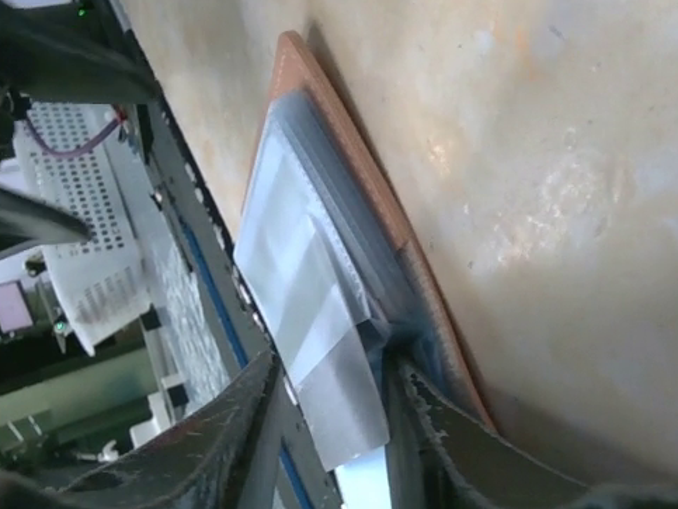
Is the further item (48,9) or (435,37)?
(48,9)

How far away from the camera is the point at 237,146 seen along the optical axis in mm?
238

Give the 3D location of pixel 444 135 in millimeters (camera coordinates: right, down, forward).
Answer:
(19, -21, 107)

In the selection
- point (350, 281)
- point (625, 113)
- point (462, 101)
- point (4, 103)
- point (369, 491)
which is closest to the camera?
point (625, 113)

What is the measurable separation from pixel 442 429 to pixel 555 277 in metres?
0.029

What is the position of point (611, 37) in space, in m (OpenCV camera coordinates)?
(0.032, -0.025, 0.070)

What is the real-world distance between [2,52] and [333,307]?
5.12 inches

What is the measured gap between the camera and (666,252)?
7.1cm

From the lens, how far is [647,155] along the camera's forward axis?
0.070 metres

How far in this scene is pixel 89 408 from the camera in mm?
5680

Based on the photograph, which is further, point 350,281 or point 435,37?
point 350,281

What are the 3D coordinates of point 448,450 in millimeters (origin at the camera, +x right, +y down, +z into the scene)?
(16, 28, 84)

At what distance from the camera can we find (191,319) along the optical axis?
0.494m

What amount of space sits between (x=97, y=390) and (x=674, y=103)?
6214mm

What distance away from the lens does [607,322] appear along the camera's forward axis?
0.084 metres

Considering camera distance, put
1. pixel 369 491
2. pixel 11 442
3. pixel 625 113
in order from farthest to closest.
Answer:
pixel 11 442 → pixel 369 491 → pixel 625 113

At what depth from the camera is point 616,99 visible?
0.236 ft

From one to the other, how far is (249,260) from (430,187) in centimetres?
9.1

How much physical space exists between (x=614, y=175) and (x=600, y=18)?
1.8 centimetres

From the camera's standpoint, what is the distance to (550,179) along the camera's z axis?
0.086 meters

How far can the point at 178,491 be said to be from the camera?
0.214 ft

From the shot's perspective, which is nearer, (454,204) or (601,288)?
(601,288)

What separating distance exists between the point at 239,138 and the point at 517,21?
0.527ft
